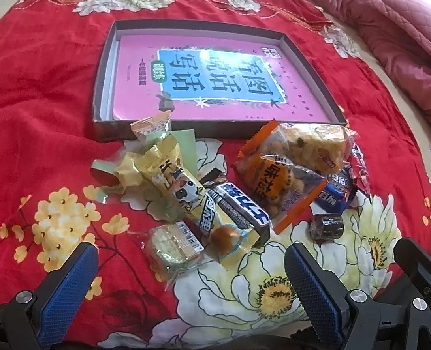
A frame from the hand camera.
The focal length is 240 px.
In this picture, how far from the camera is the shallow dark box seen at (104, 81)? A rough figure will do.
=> 25 centimeters.
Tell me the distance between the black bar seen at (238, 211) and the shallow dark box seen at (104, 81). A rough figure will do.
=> 21 centimeters.
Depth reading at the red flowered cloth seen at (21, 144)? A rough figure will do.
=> 19 centimeters.
